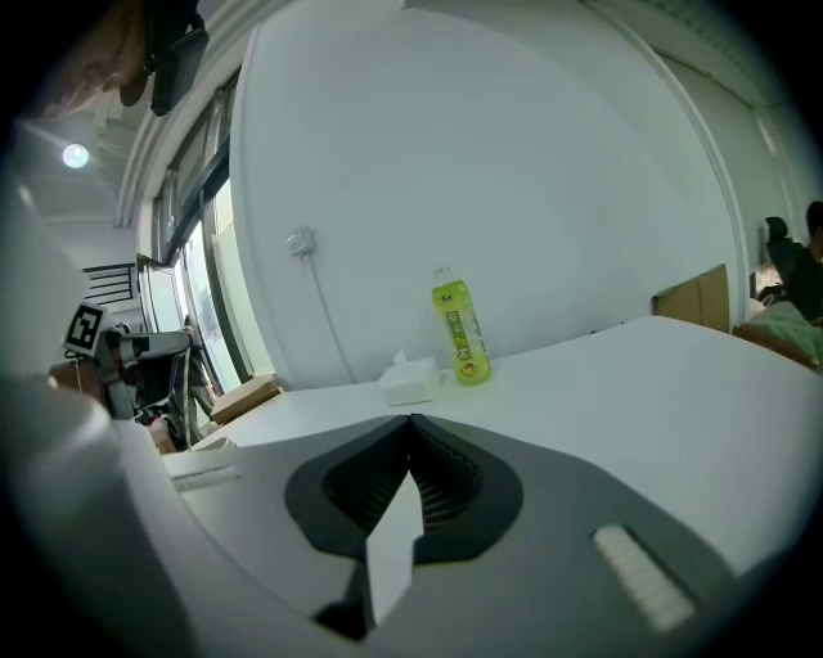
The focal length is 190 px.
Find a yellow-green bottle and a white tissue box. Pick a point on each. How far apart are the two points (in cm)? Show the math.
Yellow-green bottle: at (457, 330), depth ≈ 31.0 cm
White tissue box: at (409, 379), depth ≈ 32.9 cm
Difference across the image ≈ 11.5 cm
Depth difference = 32.9 − 31.0 = 1.9 cm
Distance = √(difference across the image² + depth difference²) = √(11.5² + 1.9²) = 11.7 cm
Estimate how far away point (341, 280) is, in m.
0.607
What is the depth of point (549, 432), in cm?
17.6
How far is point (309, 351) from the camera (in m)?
0.694
